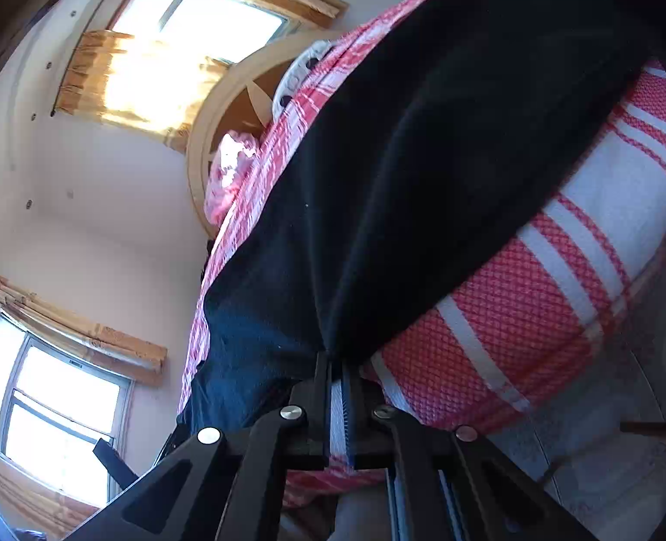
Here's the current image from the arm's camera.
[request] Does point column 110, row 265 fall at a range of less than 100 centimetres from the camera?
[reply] no
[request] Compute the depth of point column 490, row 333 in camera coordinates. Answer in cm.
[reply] around 7.7 centimetres
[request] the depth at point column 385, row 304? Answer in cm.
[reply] around 11.1 centimetres
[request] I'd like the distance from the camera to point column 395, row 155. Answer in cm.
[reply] around 10.0 centimetres
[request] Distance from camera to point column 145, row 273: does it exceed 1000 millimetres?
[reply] yes
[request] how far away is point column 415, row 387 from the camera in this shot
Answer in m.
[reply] around 0.097 metres
